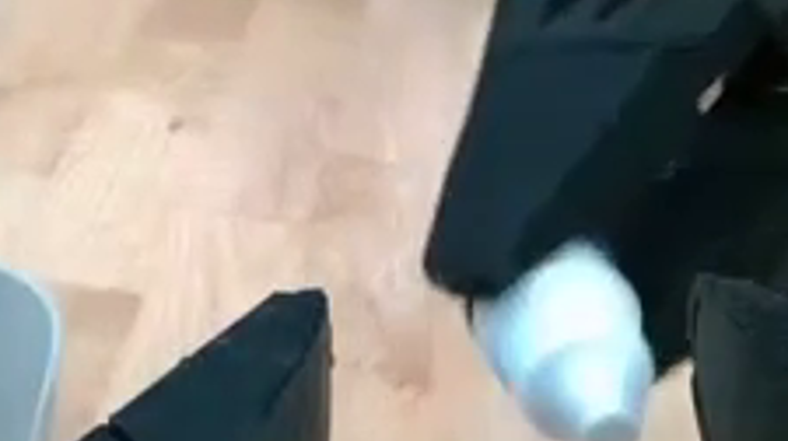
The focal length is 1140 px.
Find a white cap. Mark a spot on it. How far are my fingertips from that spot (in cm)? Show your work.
Where the fingertips would meet: at (503, 313), depth ~ 11.0 cm
White cap: at (558, 341), depth ~ 12.4 cm
Forward = object depth - fingertip depth = 12.4 - 11.0 = 1.4 cm
Right of the fingertips ~ 0.7 cm
Down from the fingertips ~ 0.6 cm
Distance = sqrt(forward**2 + right**2 + down**2) = sqrt(1.4**2 + 0.7**2 + 0.6**2) = 1.7 cm
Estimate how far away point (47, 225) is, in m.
0.387
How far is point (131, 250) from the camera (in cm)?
38.2
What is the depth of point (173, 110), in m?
0.454
